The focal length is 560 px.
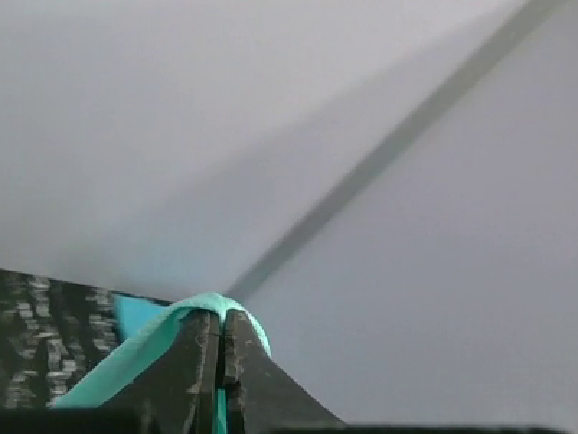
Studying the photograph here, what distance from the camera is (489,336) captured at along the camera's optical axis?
2.997 feet

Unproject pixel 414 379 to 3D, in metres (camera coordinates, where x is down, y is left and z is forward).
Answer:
(0.276, -0.210, 0.958)

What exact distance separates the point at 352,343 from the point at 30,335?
1.840 feet

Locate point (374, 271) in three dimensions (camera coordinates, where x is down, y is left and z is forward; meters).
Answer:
(0.102, -0.154, 1.056)

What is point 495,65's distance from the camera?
1.029 m

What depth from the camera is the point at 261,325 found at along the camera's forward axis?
1.176 m

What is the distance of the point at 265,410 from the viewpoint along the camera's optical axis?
0.080 meters

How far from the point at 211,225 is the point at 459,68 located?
52.2 cm

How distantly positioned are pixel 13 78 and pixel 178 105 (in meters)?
0.230

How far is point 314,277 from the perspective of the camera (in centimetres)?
113.0

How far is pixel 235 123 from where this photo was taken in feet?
2.937

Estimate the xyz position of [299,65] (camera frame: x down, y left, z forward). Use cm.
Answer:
(-22.7, -1.3, 86.6)

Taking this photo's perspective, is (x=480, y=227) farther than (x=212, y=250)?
No

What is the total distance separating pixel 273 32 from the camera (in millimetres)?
801

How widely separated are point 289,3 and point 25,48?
0.348 meters

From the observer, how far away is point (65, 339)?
88.1 cm

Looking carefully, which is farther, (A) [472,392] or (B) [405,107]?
(B) [405,107]

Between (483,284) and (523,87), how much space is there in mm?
337

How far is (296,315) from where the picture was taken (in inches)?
44.56

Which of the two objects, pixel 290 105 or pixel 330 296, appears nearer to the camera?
pixel 290 105

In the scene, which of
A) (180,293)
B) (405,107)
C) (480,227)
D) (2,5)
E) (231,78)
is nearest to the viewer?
(2,5)

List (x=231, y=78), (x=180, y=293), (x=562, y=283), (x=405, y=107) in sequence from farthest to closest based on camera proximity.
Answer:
1. (x=180, y=293)
2. (x=405, y=107)
3. (x=562, y=283)
4. (x=231, y=78)

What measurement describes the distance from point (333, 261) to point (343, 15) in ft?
1.538
